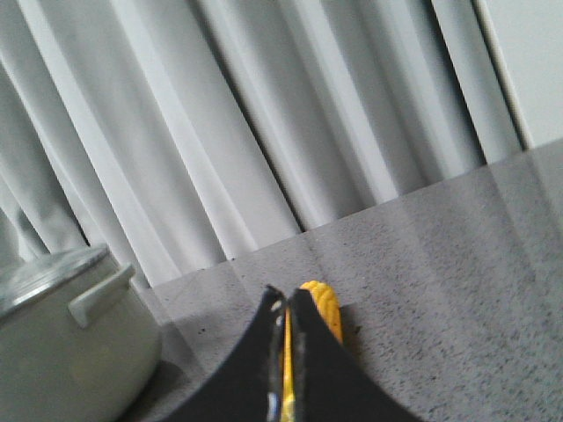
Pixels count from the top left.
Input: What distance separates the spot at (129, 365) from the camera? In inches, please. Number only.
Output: 15.8
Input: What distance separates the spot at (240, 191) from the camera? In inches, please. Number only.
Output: 28.6
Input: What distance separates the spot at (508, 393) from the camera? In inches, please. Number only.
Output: 9.3
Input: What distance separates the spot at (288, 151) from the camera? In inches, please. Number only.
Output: 27.4
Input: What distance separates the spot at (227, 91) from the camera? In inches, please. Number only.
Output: 27.8
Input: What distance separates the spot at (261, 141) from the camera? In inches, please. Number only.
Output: 28.7
